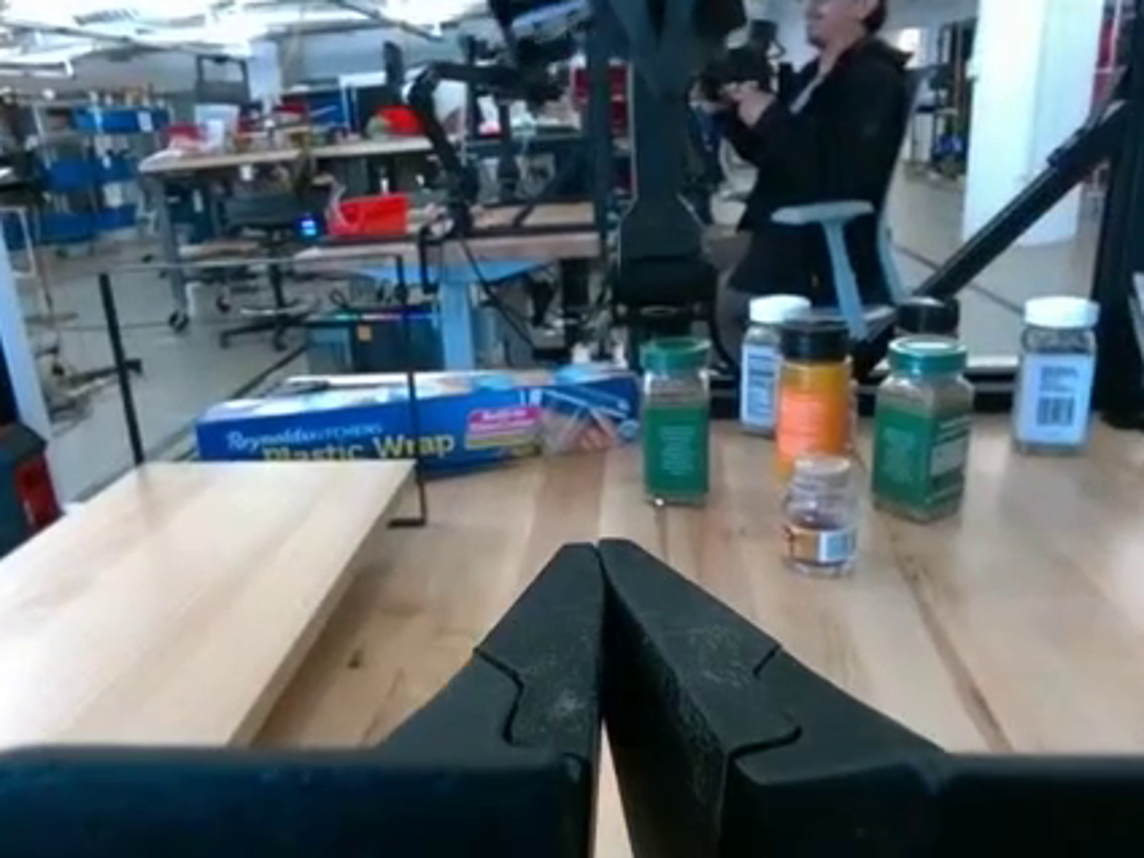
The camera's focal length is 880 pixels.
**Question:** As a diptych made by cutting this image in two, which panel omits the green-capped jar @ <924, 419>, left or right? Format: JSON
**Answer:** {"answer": "left"}

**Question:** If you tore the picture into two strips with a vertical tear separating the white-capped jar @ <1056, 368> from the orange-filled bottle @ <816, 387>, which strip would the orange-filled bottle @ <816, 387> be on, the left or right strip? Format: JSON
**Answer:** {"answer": "left"}

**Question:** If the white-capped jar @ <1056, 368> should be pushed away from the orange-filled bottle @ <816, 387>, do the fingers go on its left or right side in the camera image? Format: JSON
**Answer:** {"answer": "left"}

